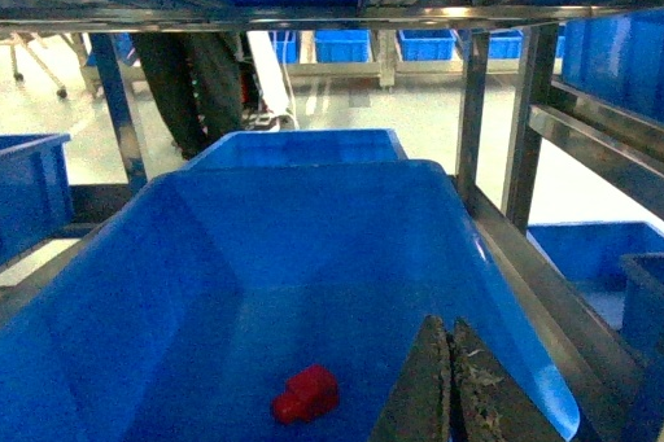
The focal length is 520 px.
What's the real length of the red block, longest dimension? [centimetres] Answer in a sentence. A ruler laid along the red block would read about 6.3 centimetres.
Teleop here, how wide is the red block so I can set the jaws? [centimetres] Answer in a sentence. The width of the red block is 4.1 centimetres.
